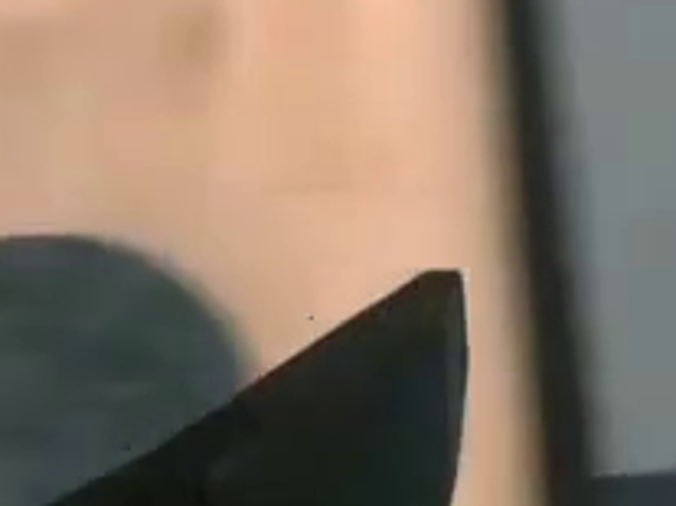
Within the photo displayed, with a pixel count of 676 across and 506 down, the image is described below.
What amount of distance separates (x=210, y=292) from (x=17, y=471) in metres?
0.10

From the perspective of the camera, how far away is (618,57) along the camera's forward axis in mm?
1600

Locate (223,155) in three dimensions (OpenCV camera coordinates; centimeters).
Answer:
(-3.7, -3.4, 37.7)

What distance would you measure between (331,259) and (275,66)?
0.07m

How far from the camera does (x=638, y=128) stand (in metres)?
1.58

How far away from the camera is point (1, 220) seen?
0.34 metres

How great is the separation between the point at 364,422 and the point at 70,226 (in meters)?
0.29

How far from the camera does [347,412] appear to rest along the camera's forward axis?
7.6 cm

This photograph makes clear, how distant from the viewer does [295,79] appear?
15.51 inches

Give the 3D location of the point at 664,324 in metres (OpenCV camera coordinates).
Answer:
(0.477, 0.109, 1.516)

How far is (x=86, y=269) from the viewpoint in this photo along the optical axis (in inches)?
12.22

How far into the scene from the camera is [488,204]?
16.42 inches

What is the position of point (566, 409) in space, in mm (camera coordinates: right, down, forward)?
(87, 59, 400)

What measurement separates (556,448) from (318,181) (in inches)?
5.22

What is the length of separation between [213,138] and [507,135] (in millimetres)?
121

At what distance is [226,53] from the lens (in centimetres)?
38.5

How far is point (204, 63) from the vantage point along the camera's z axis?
0.38 m
